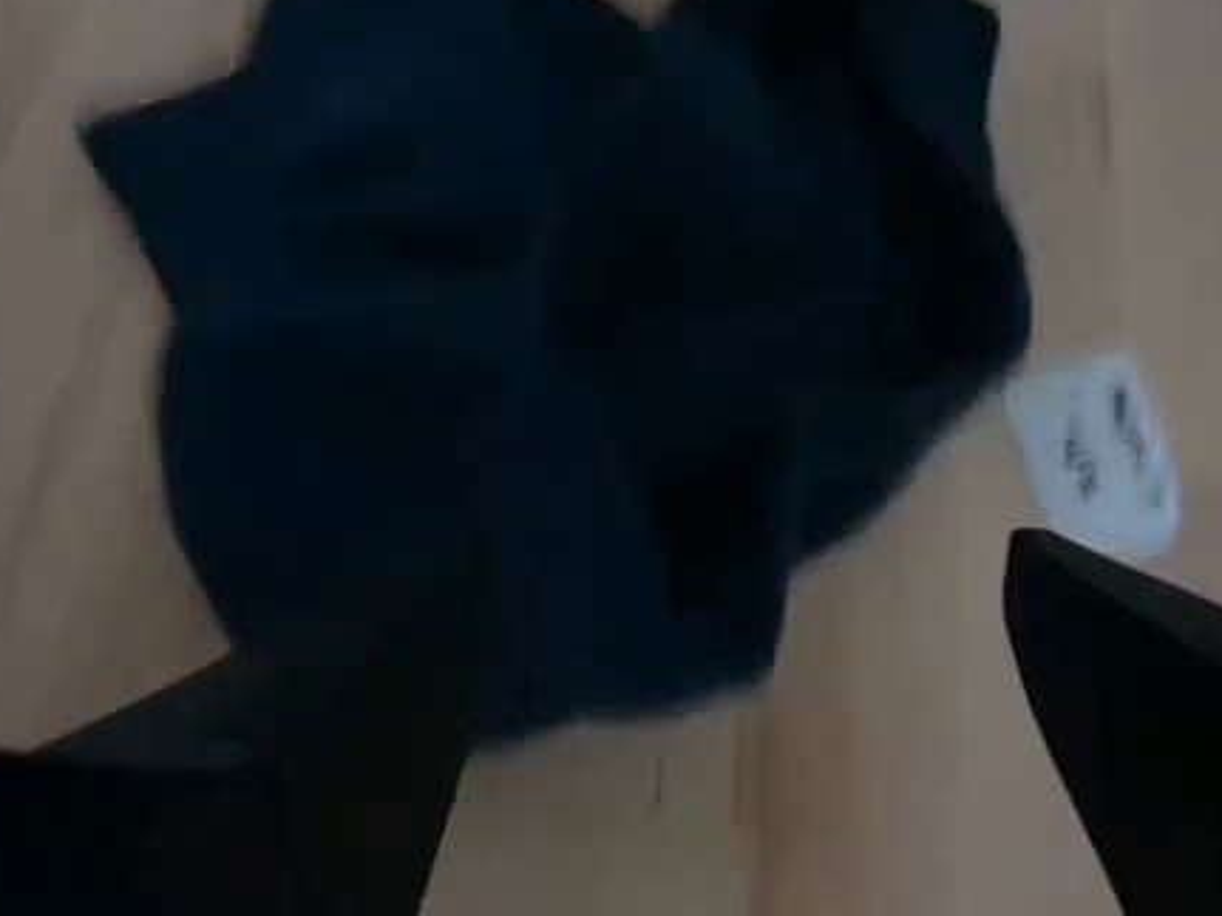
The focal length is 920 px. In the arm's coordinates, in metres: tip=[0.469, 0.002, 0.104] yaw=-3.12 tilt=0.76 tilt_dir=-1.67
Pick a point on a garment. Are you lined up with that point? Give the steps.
Garment: pixel (602, 321)
Where the gripper would land if lowered vertically: (690, 678)
Offset right in the picture ≈ -0.022 m
Offset up in the picture ≈ 0.081 m
Picture right, in the arm's axes = (cos(yaw), sin(yaw)) = (cos(-3.12), sin(-3.12)) = (-1.000, -0.022)
Picture up, in the arm's axes = (-sin(yaw), cos(yaw)) = (0.022, -1.000)
Move = offset right * picture right + offset up * picture up = -0.022 * (-1.000, -0.022) + 0.081 * (0.022, -1.000) = (0.024, -0.081) m
Target = tip + move = (0.469, 0.002) + (0.024, -0.081) = (0.493, -0.079) m
Length of the move = sqrt(0.024^2 + (-0.081)^2) = 0.084 m
Lined up (within 0.02 m)? 0.084 >= 0.02, so no
